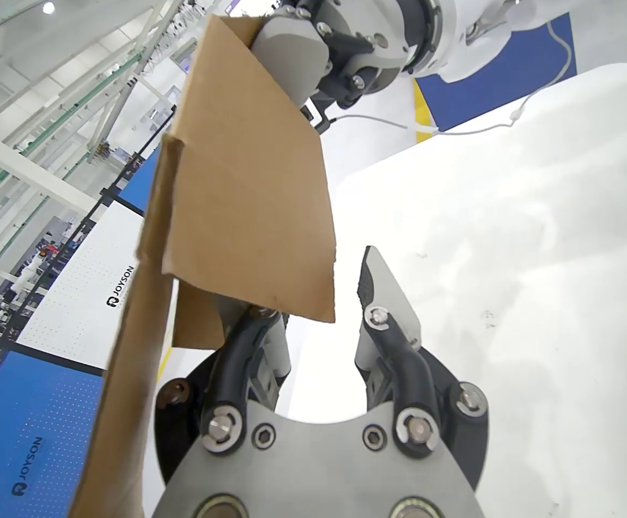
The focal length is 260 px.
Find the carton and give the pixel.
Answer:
(250, 189)

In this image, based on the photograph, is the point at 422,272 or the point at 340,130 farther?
the point at 340,130

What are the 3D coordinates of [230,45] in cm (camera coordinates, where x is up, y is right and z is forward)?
(9.2, -3.6, 10.8)

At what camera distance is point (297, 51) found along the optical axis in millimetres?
136

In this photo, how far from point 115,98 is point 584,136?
7.166m

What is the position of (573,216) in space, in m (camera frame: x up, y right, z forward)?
(0.054, 0.331, 0.306)

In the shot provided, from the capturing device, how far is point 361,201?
59.9 centimetres

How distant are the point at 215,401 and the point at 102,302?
2.666 m

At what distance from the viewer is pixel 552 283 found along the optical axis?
29.0 centimetres

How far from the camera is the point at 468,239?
0.387 metres

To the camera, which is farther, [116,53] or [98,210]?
[116,53]

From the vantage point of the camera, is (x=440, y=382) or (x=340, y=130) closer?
(x=440, y=382)

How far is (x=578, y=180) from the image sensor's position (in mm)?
320

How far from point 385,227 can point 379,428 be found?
47.8 centimetres

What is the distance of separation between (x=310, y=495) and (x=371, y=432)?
0.063 feet

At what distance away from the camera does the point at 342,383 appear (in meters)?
0.407

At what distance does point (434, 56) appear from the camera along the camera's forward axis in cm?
20.7

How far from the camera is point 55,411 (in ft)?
5.580
